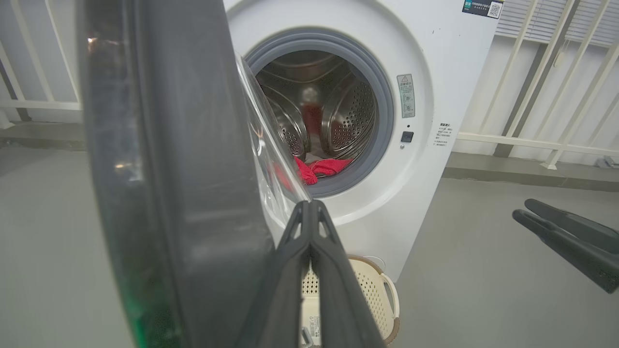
**Question:** Report the depth value at the surface at (47, 161). Measure in m.
**Answer:** I'd say 1.3 m.

**Question:** Find the real distance, not the image one, between the surface at (319, 100) and the surface at (498, 201). Measure in m.
**Answer:** Estimated: 1.2 m.

**Question:** For this image, is the surface at (432, 118) less than 0.31 m away from the camera? Yes or no?
**Answer:** No.

**Question:** Depth reading at the surface at (498, 152) (m)?
**Answer:** The camera is 1.6 m from the surface at (498, 152).

**Question:** I'd like the distance from the camera to the surface at (319, 100). Measure in m.
**Answer:** Close to 0.8 m.

**Question:** what is distance of the surface at (498, 201) to the camera
Measure in m.
**Answer:** Close to 1.3 m.

**Question:** Nearer to camera: the surface at (464, 185), or the surface at (412, 38)?
**Answer:** Looks like the surface at (412, 38).

